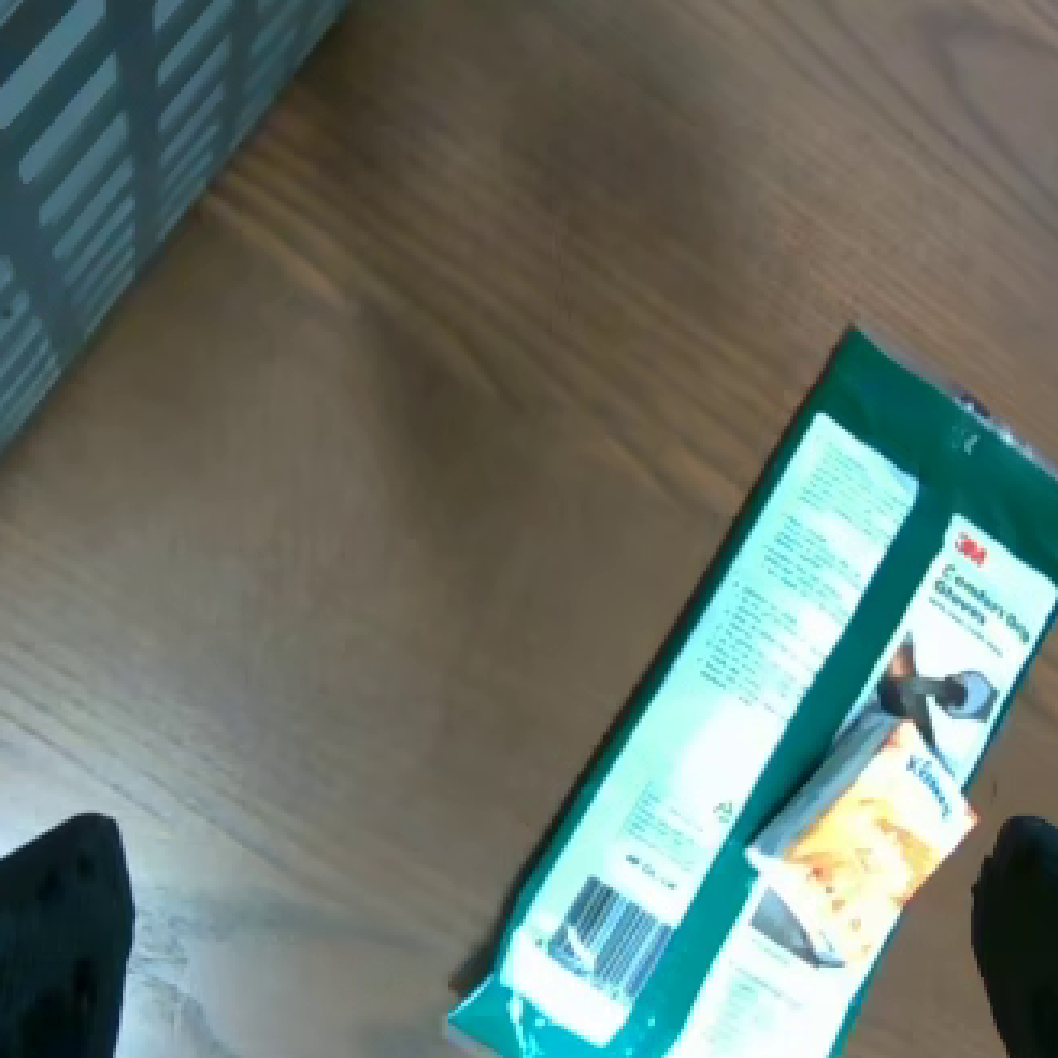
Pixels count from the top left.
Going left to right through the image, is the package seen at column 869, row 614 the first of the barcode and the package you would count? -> no
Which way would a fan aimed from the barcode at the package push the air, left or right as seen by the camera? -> right
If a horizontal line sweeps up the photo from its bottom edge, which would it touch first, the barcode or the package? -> the barcode
